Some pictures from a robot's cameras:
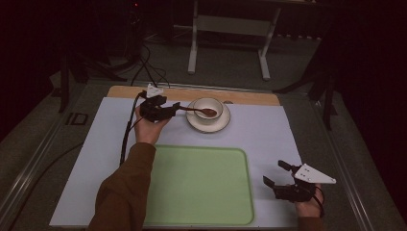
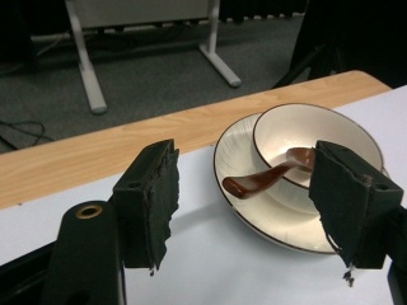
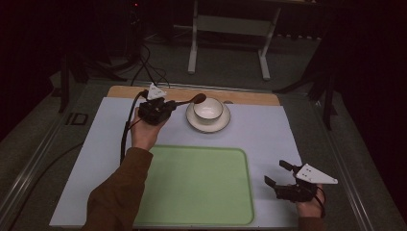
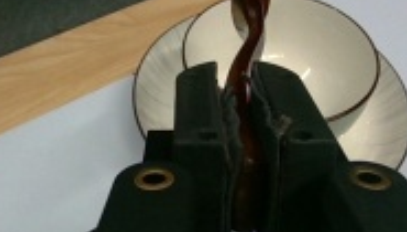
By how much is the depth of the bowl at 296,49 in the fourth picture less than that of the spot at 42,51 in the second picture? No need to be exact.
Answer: 1.3 m
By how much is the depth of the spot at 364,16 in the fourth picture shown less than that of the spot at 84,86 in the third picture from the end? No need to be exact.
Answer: 1.1 m
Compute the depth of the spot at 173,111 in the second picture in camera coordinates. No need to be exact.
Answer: 1.4 m
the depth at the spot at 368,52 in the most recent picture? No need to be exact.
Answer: 0.3 m
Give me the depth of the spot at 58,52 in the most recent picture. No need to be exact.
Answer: 0.4 m
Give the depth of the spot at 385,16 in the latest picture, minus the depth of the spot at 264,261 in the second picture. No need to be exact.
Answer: 0.2 m
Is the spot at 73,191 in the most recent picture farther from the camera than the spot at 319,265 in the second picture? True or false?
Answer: true
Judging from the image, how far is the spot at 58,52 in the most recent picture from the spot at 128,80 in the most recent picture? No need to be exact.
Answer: 0.1 m
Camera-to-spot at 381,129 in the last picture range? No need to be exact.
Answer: 0.3 m
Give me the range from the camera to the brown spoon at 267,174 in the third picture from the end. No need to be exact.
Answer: 0.2 m
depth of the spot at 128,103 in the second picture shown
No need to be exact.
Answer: 1.4 m
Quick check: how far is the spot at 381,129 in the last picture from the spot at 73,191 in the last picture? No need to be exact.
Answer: 0.2 m
